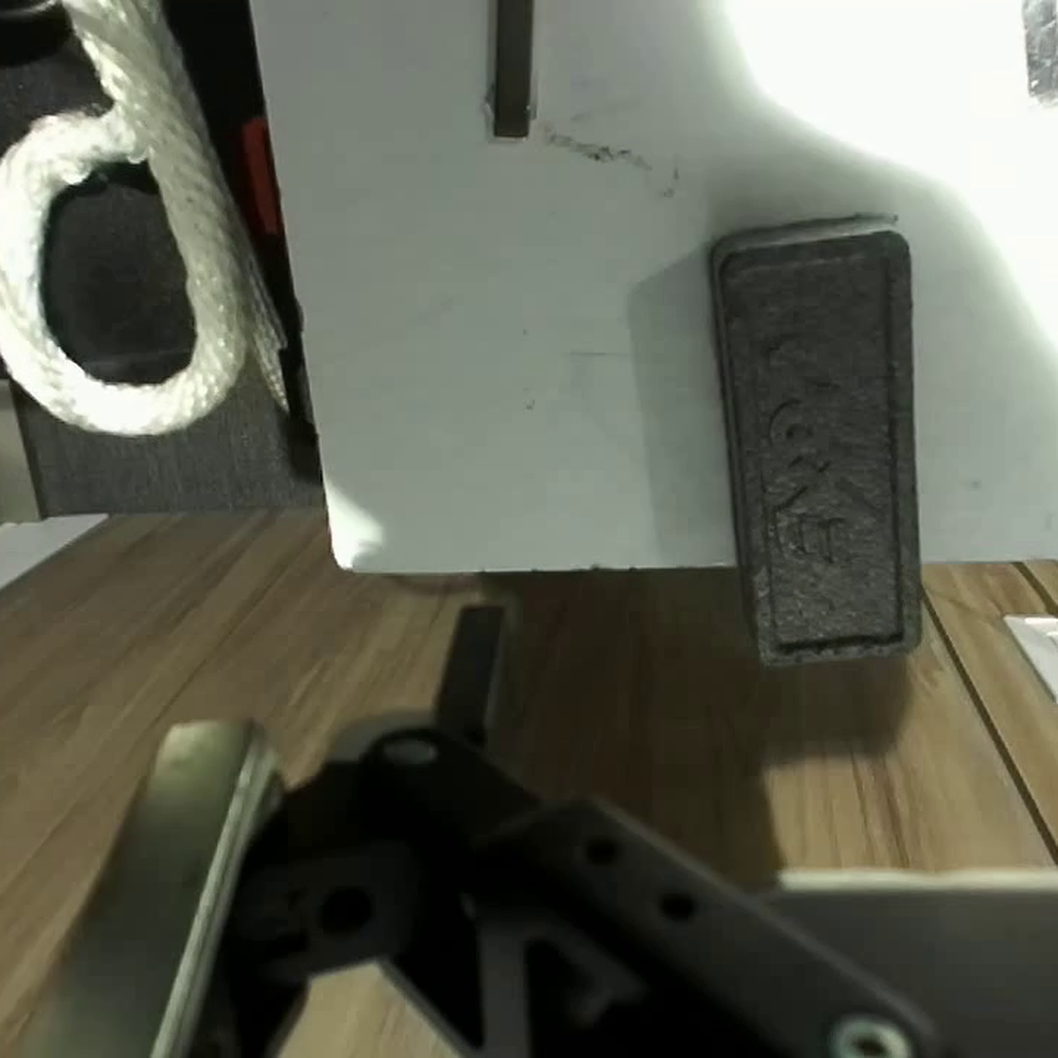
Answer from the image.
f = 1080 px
Suppose both were swapped for identical balls at the same spots. Which ball would appear tinier, the black oblong block at pixel (817, 441) or the white outlet?
1: the black oblong block
2: the white outlet
Answer: 2
Reading the image from its top edge downward, does the white outlet come before the black oblong block at pixel (817, 441)?
1: no
2: yes
Answer: 1
If the photo were rotated 90 degrees counterclockwise, would the black oblong block at pixel (817, 441) appear below or above the white outlet?
1: below
2: above
Answer: 1
Moving sideways at a steady speed, the white outlet would exit the picture quickest by heading which way, left or right?
1: right
2: left
Answer: 1
Rebuilding this photo as paper cutout layers, should the black oblong block at pixel (817, 441) be placed in front of the white outlet?
1: no
2: yes
Answer: 2
